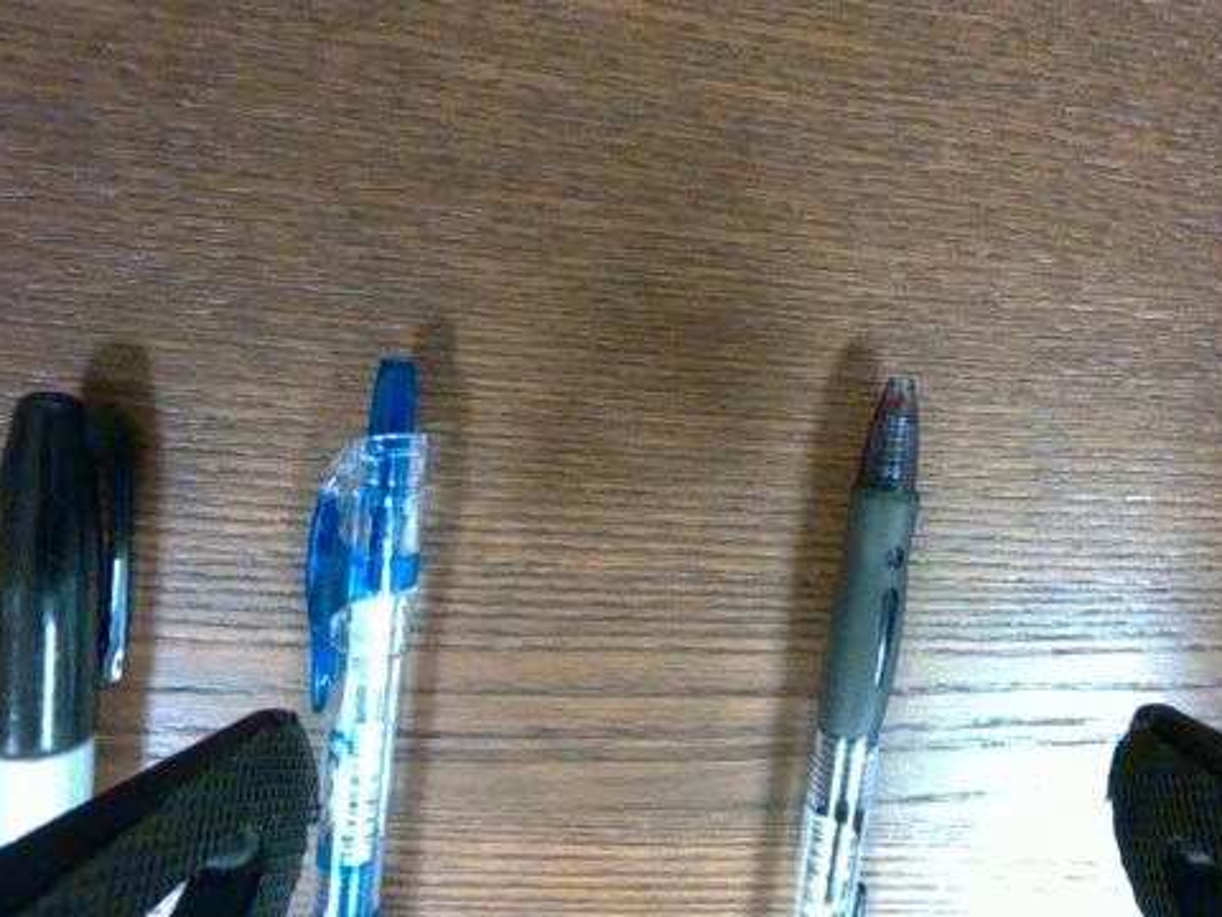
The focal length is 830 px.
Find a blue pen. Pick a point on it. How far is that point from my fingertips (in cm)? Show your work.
Where the fingertips would meet: pixel (719, 753), depth ≈ 9.5 cm
Blue pen: pixel (362, 612), depth ≈ 11.8 cm
Ahead = object depth - fingertip depth = 11.8 - 9.5 = 2.3 cm
Right of the fingertips ≈ -5.1 cm
Down from the fingertips ≈ -1.2 cm
Straight-line distance = sqrt(ahead^2 + right^2 + down^2) = sqrt(2.3^2 + (-5.1)^2 + (-1.2)^2) = 5.7 cm
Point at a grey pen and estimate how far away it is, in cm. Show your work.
Pixel: (871, 599)
Opposite edges: (825, 643), (898, 653)
Span in the image = sqrt((898 - 825)^2 + (653 - 643)^2) = 74 px
Physical span ≈ 1.1 cm
Distance from the camera = focal length * physical span / span in the image = 830 * 1.1 / 74 = 12.3 cm
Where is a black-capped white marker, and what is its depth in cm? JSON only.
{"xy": [36, 599], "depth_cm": 11.0}
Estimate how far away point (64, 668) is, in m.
0.113
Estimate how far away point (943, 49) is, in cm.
12.3
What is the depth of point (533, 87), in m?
0.118
